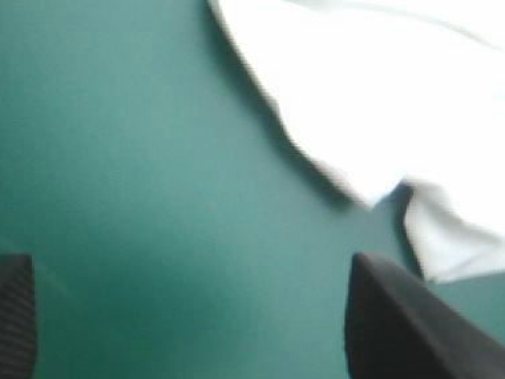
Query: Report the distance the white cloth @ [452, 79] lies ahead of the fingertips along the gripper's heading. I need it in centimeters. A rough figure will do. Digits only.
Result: 17
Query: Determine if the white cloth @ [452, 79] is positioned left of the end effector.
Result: No.
